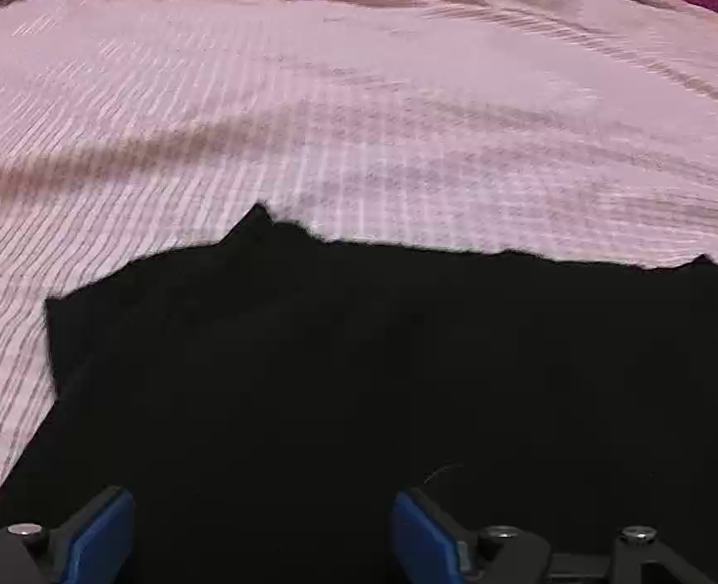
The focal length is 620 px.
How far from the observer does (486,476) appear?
0.211m

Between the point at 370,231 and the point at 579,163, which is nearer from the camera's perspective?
the point at 370,231

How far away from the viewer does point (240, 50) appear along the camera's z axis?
57.9cm

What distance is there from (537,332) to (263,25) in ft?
1.769

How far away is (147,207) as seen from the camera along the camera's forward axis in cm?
34.0

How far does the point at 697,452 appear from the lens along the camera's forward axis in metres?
0.230

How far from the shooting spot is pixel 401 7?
0.825 metres

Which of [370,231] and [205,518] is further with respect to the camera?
[370,231]

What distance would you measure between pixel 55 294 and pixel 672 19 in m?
1.198

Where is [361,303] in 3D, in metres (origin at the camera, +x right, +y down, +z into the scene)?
(0.001, 0.005, 0.281)

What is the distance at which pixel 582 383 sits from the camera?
0.847ft

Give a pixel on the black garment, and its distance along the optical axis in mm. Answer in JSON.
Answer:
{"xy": [431, 433], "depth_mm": 225}

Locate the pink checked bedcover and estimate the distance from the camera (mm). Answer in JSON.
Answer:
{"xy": [181, 109], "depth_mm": 426}

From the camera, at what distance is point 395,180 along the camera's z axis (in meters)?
0.387

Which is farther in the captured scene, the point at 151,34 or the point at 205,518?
the point at 151,34

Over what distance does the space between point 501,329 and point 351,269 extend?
3.06 inches

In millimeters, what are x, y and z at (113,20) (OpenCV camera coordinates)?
(-290, -347, 681)

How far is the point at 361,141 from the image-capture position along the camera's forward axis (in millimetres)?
425

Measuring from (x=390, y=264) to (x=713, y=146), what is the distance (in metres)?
0.424
